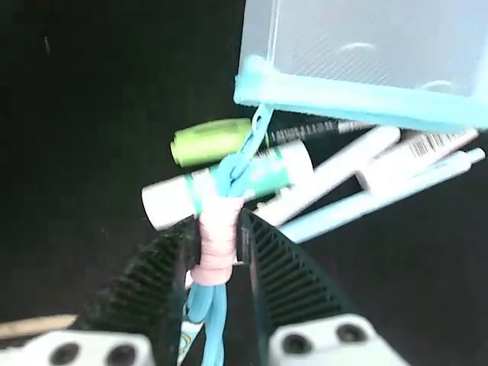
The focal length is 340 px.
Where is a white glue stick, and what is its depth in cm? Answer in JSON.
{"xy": [407, 159], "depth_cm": 18.4}
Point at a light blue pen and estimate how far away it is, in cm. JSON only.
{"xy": [361, 203], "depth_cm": 18.5}
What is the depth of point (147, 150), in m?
0.176
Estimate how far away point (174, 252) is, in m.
0.107
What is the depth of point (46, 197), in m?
0.178
